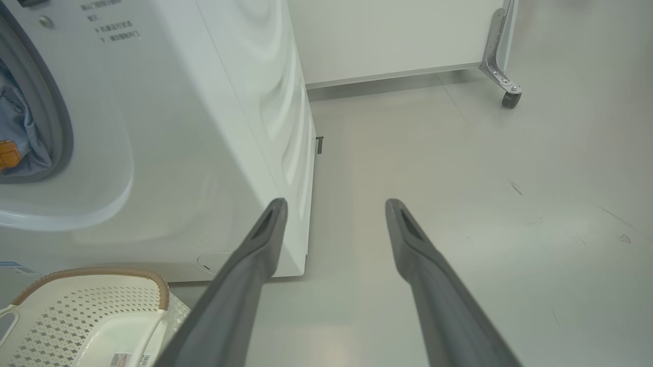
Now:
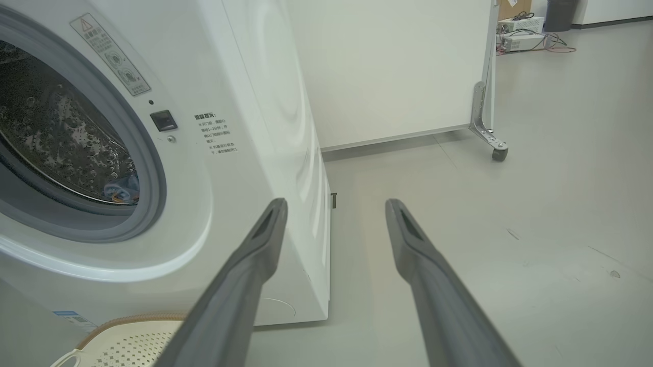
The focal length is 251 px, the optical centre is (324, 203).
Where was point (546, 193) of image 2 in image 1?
[558, 147]
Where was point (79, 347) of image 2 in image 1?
[16, 303]
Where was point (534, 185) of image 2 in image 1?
[546, 137]
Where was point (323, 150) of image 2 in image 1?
[309, 86]
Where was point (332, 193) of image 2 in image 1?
[318, 137]
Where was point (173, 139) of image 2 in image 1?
[48, 23]
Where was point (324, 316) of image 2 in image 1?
[300, 272]
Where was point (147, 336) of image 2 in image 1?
[98, 290]
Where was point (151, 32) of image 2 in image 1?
out of view
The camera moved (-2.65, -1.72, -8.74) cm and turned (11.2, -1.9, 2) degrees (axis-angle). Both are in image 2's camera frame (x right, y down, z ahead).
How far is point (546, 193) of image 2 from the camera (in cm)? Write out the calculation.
Same point in image 1: (558, 147)
Lens distortion: too large to triangulate
Depth by eye: about 70.5 cm
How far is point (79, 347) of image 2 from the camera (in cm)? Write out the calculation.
Same point in image 1: (16, 303)
Lens distortion: too large to triangulate
Depth by eye: about 43.6 cm
